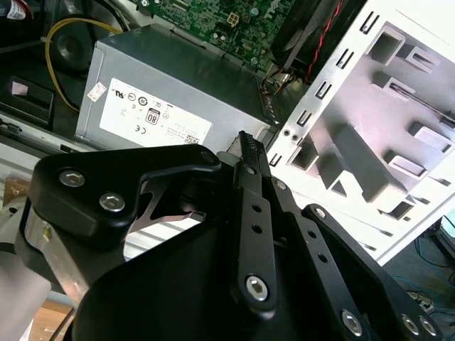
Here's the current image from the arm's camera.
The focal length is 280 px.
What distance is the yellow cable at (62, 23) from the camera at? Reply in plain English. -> About 27.3 cm.
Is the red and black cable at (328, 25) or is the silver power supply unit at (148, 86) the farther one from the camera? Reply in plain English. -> The silver power supply unit is the farther one.
